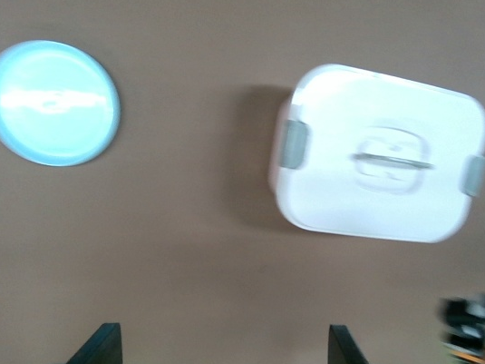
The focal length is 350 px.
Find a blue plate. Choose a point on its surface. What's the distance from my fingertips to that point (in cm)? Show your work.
Where the fingertips would meet: pixel (224, 343), depth: about 16.4 cm
Blue plate: pixel (49, 98), depth: about 54.1 cm
Ahead = object depth - fingertip depth = 54.1 - 16.4 = 37.7 cm
Right of the fingertips: about -29.6 cm
Down from the fingertips: about -23.7 cm
Straight-line distance = sqrt(ahead^2 + right^2 + down^2) = sqrt(37.7^2 + (-29.6)^2 + (-23.7)^2) = 53.5 cm
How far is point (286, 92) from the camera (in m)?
0.624
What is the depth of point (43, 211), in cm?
58.1
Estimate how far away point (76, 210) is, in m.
0.592
